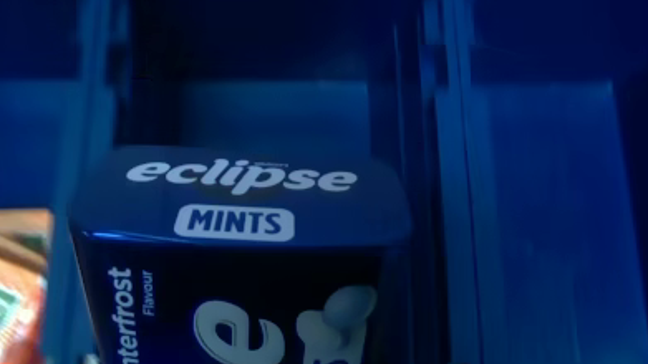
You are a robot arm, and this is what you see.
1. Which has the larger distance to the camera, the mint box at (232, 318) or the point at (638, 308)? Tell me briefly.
The point at (638, 308) is the more distant one.
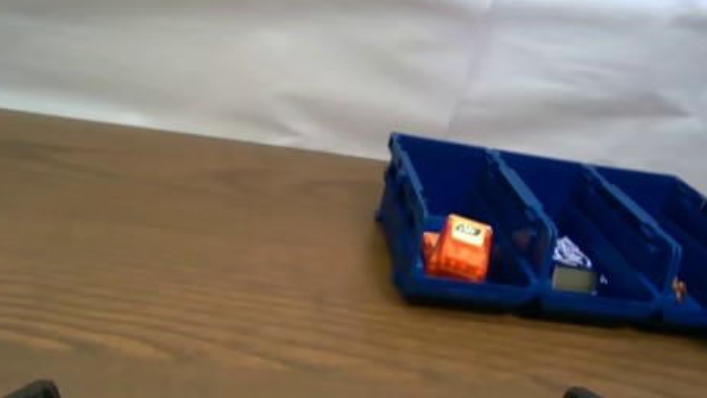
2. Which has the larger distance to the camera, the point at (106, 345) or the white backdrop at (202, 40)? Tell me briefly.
The white backdrop at (202, 40) is the more distant one.
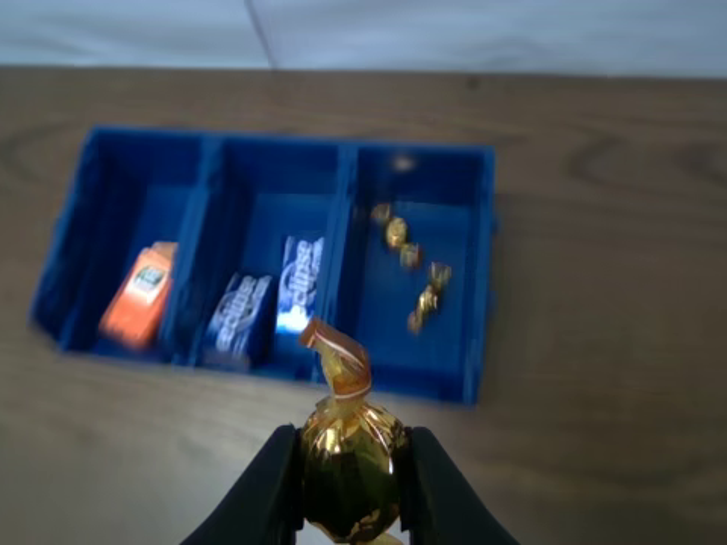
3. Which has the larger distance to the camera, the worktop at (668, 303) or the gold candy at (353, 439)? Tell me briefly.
The worktop is the more distant one.
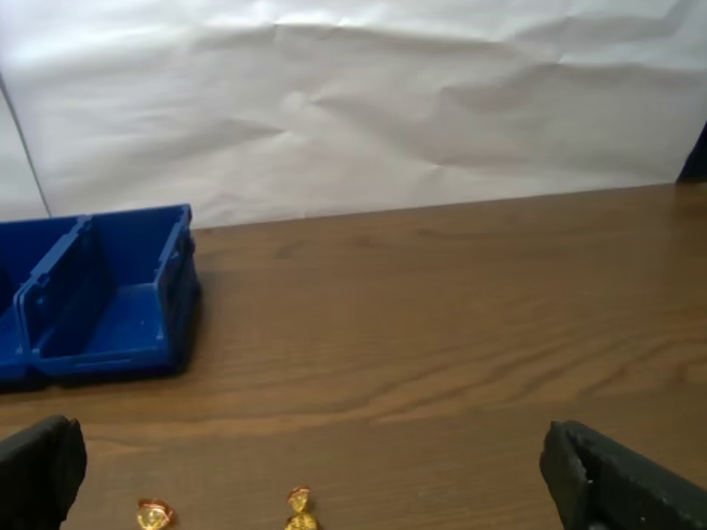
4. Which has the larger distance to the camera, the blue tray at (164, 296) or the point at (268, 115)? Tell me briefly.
The point at (268, 115) is the more distant one.
